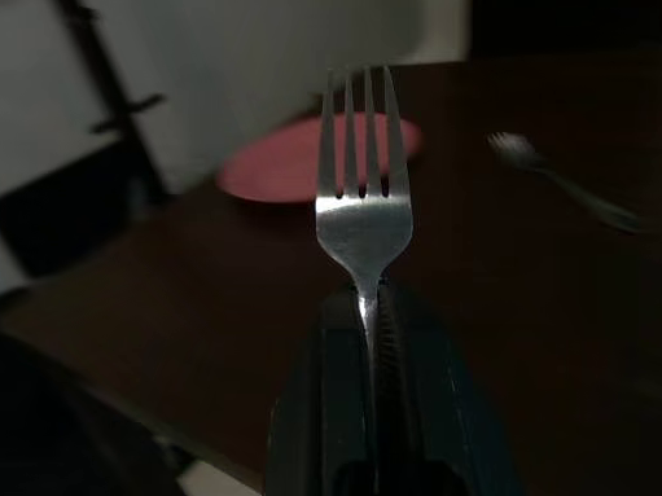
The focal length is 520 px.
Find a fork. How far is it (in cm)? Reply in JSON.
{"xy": [363, 225], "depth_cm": 11.9}
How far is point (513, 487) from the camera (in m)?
0.063
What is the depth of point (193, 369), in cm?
34.1
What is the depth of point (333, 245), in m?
0.118
